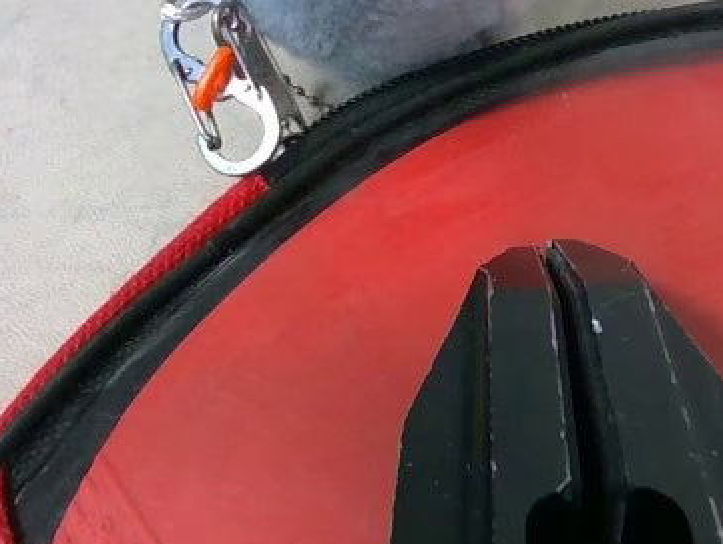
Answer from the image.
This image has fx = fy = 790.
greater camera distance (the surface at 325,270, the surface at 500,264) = The surface at 325,270
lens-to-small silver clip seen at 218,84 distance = 12.2 cm
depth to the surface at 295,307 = 10.9 cm
